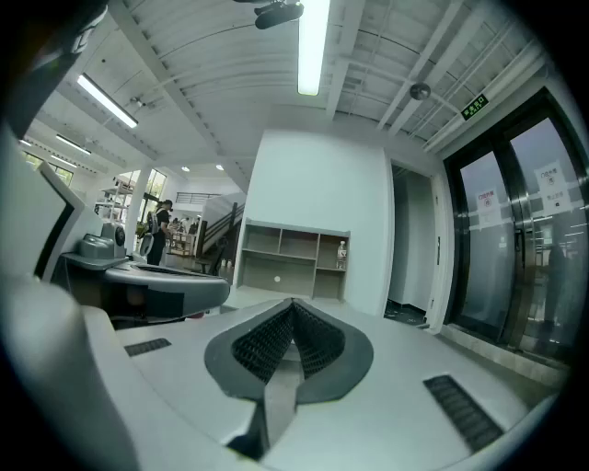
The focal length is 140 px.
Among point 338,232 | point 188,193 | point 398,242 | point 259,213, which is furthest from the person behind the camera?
point 188,193

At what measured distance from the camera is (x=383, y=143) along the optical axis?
4.405ft

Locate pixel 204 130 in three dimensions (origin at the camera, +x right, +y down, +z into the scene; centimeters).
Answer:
(-148.5, -172.2, 170.1)

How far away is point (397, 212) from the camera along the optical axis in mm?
2307

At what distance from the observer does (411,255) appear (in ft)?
6.06

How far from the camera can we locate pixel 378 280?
3.807 ft

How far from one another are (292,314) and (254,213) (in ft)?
4.06

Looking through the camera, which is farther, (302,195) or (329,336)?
(302,195)

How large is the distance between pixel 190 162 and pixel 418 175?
4.72 m

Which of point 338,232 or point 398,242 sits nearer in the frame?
point 338,232

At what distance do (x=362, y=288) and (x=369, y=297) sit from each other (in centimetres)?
12.7

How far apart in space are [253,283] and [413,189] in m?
2.79

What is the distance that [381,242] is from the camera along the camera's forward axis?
120.2 centimetres

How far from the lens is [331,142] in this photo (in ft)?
4.38

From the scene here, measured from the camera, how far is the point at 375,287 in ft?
3.78

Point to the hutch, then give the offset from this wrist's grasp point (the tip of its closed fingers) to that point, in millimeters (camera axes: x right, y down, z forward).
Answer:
[290, 262], offset (-36, 186, 1068)

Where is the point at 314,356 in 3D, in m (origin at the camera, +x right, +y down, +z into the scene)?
(0.012, 0.078, 0.072)

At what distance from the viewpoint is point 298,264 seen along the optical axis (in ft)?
3.84
